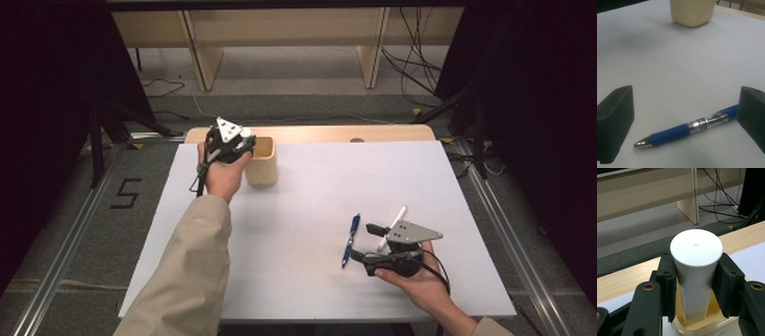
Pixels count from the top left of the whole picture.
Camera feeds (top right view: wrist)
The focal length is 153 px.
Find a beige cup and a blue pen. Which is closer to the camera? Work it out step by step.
Beige cup: at (692, 12), depth: about 32.3 cm
Blue pen: at (682, 131), depth: about 14.9 cm
Comparison: 14.9 < 32.3
Answer: blue pen
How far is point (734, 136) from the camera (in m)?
0.152
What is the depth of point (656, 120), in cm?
17.1
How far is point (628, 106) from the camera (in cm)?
8.9
